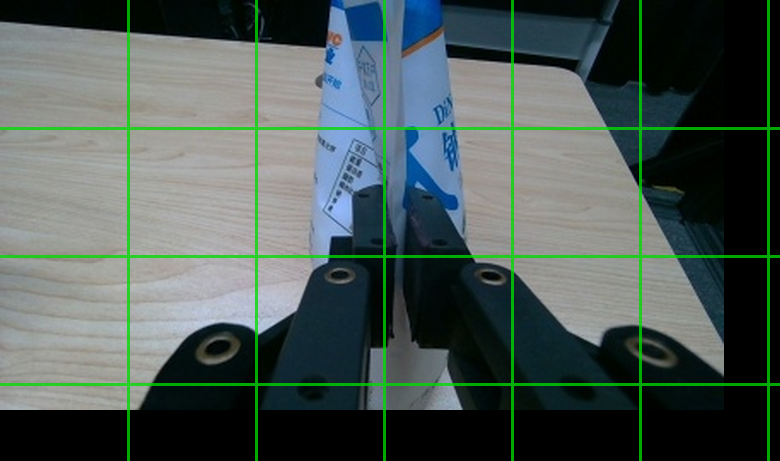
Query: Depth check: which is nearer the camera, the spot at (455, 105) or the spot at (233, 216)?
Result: The spot at (233, 216).
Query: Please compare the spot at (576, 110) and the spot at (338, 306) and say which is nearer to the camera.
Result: The spot at (338, 306).
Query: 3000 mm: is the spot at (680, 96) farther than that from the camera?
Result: No.
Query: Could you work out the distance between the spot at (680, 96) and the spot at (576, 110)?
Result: 1812 mm.
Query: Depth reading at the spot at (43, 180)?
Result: 268 mm.
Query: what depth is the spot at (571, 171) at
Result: 274 mm.
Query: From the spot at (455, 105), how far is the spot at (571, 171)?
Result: 120 mm.
